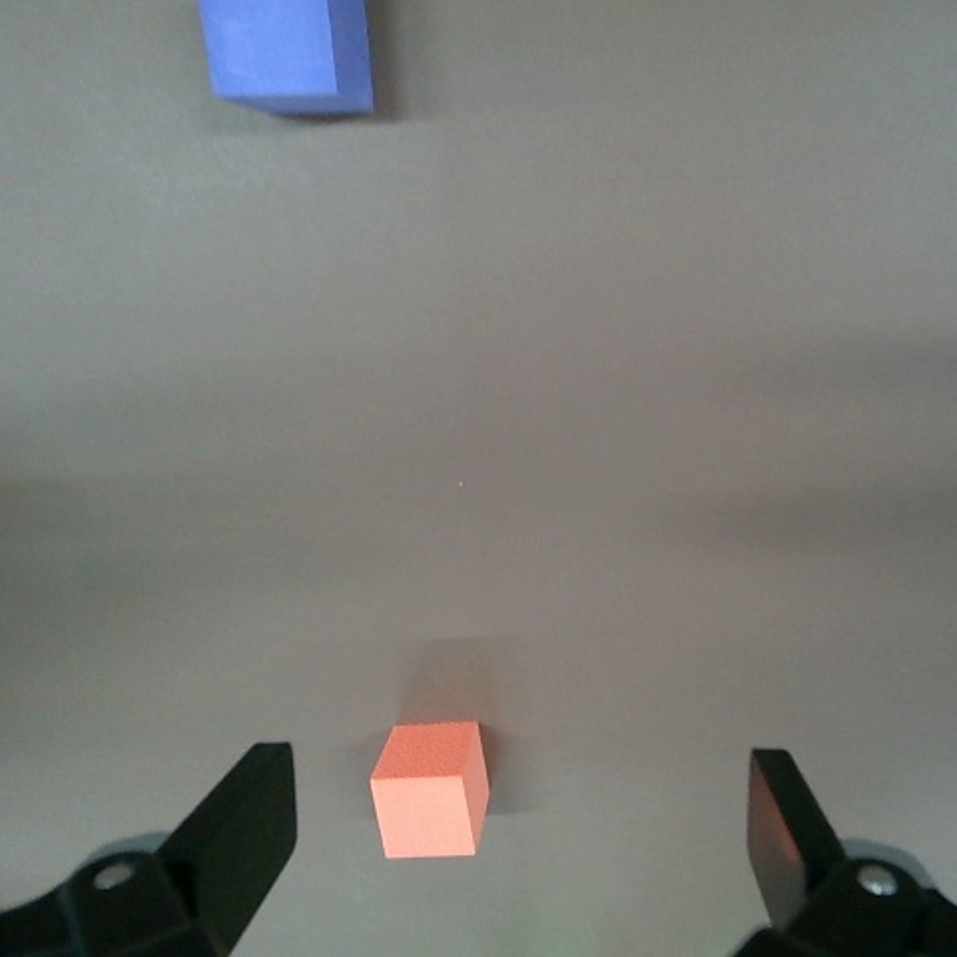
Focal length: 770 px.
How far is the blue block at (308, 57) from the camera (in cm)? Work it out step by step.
Actual size ≈ 7.8 cm
Edges: (208, 57), (369, 57)
Size in pixels = 369 − 208 = 161 px
Distance from the camera = focal length × actual size / size in pixels = 770 × 7.8 / 161 = 37.3 cm
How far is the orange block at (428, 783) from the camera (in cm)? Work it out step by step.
Actual size ≈ 8.3 cm
Edges: (427, 725), (431, 856)
Size in pixels = √((431 − 427)² + (856 − 725)²) = 131 px
Distance from the camera = focal length × actual size / size in pixels = 770 × 8.3 / 131 = 48.8 cm
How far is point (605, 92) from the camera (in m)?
0.411
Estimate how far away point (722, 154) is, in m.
0.419
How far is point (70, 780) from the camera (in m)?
0.566
